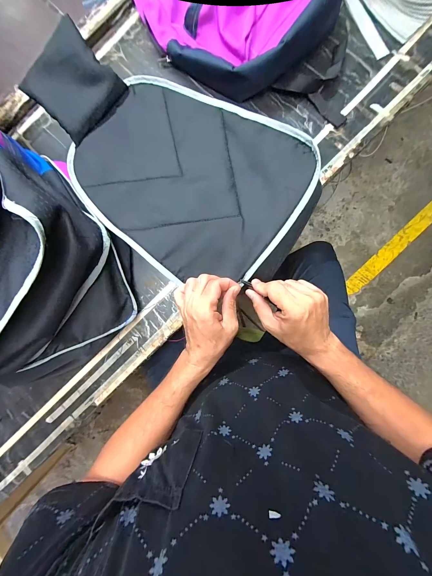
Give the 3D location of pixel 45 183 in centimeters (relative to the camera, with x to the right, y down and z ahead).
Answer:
(-27.5, -16.8, 37.7)

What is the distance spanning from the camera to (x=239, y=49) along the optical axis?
0.440m

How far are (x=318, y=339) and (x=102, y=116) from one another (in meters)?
0.561

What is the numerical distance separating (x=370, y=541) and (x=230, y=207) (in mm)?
406

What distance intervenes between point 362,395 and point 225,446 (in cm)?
21.2

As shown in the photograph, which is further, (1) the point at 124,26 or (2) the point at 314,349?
(1) the point at 124,26

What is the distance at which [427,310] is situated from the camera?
1135mm

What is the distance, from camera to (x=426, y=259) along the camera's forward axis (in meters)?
1.146

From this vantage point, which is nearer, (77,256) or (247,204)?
(77,256)

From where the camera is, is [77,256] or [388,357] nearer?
[77,256]

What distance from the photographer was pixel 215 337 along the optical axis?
0.341 meters

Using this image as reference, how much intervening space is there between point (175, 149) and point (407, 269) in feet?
4.075

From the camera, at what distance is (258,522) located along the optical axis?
0.182m

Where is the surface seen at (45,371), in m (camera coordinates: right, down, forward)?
(-0.312, 0.153, 0.426)

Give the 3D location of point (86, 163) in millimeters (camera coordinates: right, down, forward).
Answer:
(-253, -243, 454)

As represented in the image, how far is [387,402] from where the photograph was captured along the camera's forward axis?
32.7cm

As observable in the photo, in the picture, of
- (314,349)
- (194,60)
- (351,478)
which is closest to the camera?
(351,478)

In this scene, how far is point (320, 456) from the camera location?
0.724ft

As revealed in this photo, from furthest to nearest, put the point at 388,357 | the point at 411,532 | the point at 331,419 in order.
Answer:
the point at 388,357 → the point at 331,419 → the point at 411,532

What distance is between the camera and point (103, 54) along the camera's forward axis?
537 millimetres

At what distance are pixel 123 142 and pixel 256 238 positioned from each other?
0.328 m

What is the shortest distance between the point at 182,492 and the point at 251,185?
1.364 feet

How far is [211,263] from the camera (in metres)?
0.401
